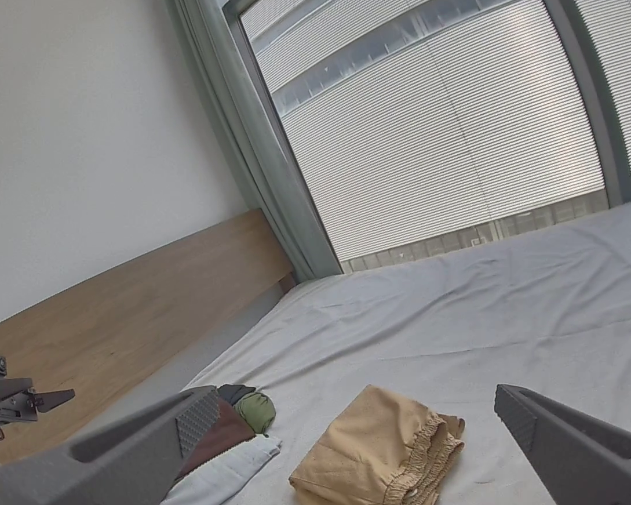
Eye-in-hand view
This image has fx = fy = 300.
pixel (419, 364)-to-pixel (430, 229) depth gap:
0.7 m
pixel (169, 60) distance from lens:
1.4 m
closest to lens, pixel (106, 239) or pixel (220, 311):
pixel (106, 239)
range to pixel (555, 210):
1.0 m
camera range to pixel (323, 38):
1.3 m
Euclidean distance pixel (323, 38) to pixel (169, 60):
0.9 m
